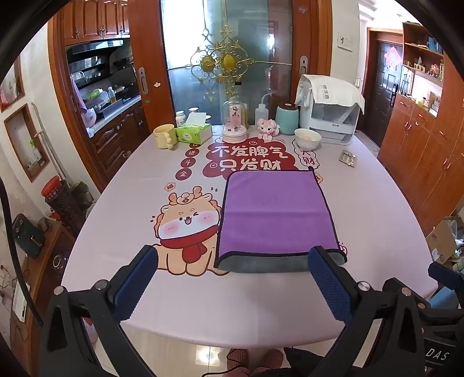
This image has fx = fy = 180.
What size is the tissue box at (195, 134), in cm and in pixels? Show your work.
Real size ≈ 15.6 cm
Endpoints: (176, 135), (212, 134)
Apparent size = √((212 − 176)² + (135 − 134)²) = 36 px
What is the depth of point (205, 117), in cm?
69.2
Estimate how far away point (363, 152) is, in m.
0.664
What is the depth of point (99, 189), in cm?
125.2
